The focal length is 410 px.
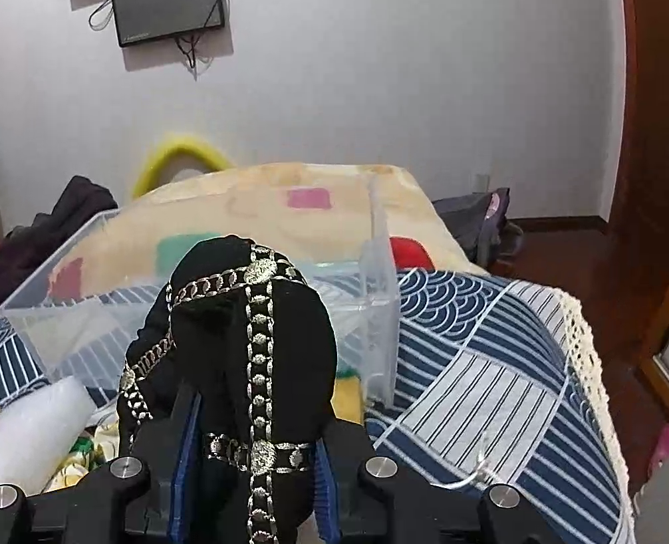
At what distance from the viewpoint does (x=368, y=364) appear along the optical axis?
0.677ft

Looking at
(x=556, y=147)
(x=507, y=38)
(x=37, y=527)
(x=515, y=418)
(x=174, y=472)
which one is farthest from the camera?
(x=556, y=147)

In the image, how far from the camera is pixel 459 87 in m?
1.507

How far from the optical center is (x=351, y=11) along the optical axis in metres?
1.300

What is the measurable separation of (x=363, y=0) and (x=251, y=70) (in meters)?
0.508

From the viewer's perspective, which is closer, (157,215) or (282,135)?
(157,215)

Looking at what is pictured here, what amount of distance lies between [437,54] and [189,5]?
93.3 centimetres

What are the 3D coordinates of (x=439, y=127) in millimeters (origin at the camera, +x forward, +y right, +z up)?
(1584, 448, 585)

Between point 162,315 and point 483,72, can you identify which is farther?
point 483,72

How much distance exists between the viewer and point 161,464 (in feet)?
0.238

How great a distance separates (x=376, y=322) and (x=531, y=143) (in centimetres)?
184.2

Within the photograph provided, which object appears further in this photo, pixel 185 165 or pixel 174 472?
pixel 185 165

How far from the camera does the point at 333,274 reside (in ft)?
1.118

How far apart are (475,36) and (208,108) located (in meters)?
1.105

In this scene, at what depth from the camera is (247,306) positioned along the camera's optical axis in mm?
97

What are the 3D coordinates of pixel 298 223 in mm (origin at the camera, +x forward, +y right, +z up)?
(696, -61, 83)

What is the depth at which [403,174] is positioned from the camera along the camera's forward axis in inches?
35.75

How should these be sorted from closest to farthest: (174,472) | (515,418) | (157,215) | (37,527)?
(37,527) < (174,472) < (515,418) < (157,215)

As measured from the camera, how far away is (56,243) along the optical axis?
717 millimetres

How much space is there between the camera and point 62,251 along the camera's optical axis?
276 mm

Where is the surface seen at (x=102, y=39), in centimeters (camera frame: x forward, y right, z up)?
(117.0, -80.4, 89.0)

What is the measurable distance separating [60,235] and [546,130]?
1916 mm

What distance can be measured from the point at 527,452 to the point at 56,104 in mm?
1742
